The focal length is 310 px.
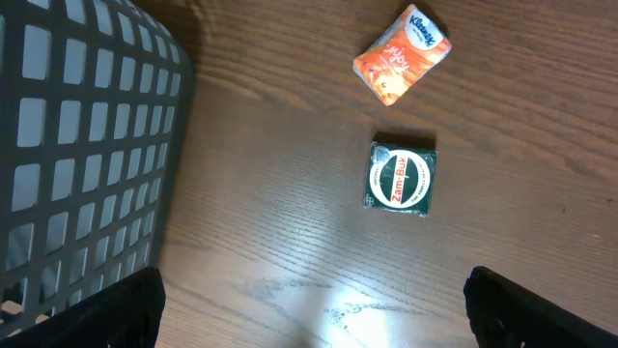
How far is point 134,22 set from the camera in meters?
0.23

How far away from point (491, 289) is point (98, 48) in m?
0.24

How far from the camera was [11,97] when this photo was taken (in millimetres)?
146

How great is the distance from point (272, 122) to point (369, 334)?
10.18 inches

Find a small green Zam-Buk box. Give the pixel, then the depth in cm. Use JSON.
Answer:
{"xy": [401, 178], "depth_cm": 29.6}

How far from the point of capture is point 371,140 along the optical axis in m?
0.32

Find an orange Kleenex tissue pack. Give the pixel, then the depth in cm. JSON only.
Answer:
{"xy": [403, 55], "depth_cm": 27.1}

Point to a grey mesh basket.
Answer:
(78, 145)

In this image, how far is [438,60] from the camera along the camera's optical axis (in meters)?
0.27

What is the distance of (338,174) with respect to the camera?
33.1cm

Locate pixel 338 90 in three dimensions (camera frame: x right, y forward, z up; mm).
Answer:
(27, 318, 85)

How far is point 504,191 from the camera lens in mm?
304

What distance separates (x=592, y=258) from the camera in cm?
29.8

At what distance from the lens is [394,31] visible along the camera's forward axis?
27.2 centimetres

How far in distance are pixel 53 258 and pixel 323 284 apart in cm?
24.5

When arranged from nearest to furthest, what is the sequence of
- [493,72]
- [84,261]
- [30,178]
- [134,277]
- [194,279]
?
[134,277], [30,178], [84,261], [493,72], [194,279]

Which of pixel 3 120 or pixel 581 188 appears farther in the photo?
pixel 581 188

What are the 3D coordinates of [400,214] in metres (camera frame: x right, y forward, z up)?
(0.092, 0.325, -0.041)

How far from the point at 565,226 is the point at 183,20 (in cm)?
44.0

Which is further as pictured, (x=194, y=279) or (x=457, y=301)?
(x=194, y=279)
